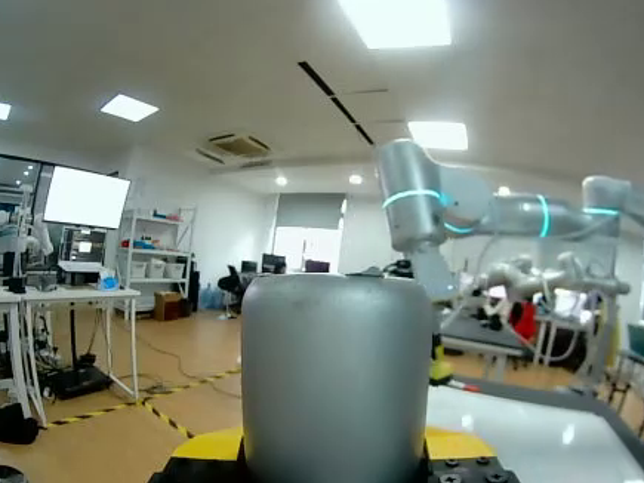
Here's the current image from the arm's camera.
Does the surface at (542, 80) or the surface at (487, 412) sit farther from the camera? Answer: surface at (542, 80)
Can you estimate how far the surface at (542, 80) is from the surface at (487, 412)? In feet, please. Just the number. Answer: 8.1
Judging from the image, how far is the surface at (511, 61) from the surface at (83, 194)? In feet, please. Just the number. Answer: 10.0
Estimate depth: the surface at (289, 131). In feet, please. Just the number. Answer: 12.2
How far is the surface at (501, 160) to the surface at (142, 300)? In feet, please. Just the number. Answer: 17.4
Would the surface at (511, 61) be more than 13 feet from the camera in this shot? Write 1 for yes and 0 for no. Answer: 0
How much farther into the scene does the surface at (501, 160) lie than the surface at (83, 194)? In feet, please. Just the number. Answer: 5.8
